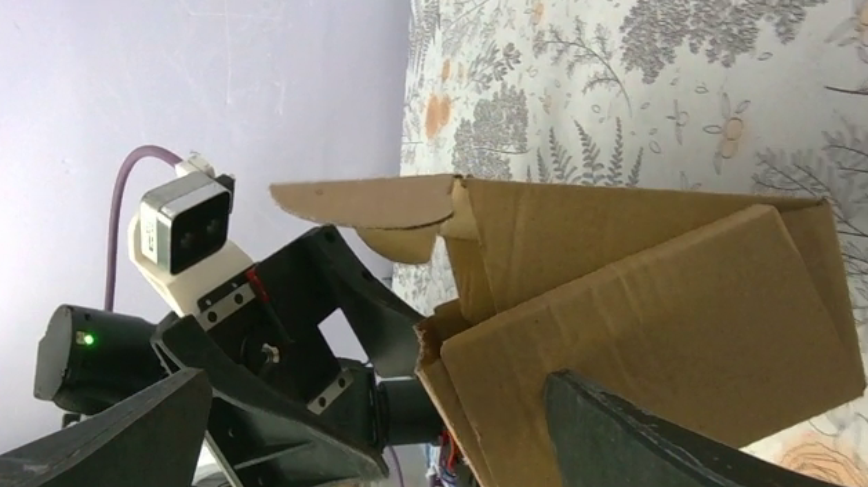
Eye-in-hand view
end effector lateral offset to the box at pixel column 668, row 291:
right: 73 millimetres
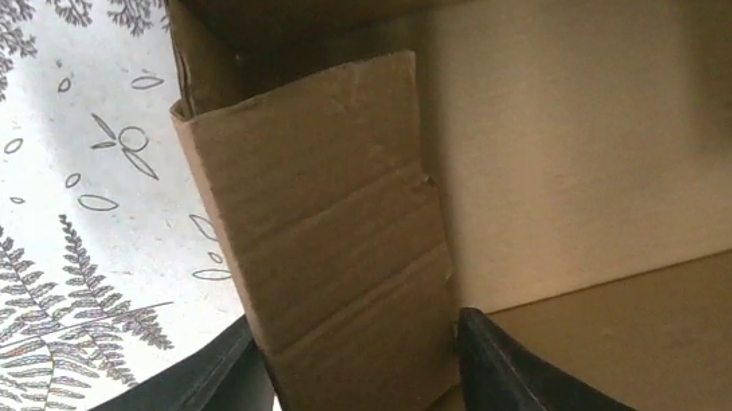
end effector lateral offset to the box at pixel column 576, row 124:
right: 54 millimetres
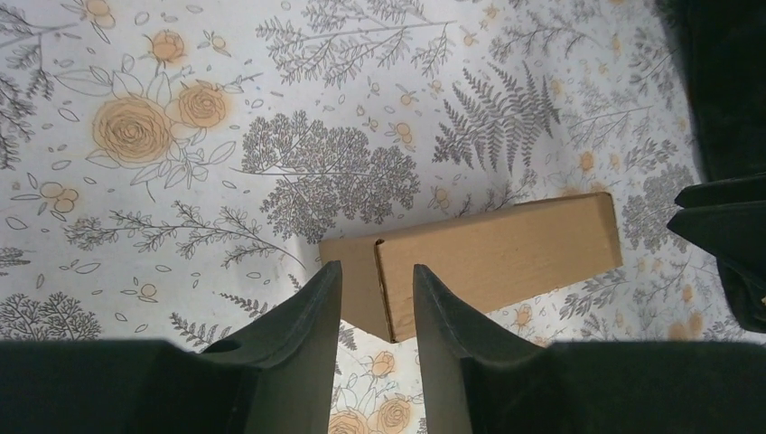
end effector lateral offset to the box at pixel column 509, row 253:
right: 73 millimetres
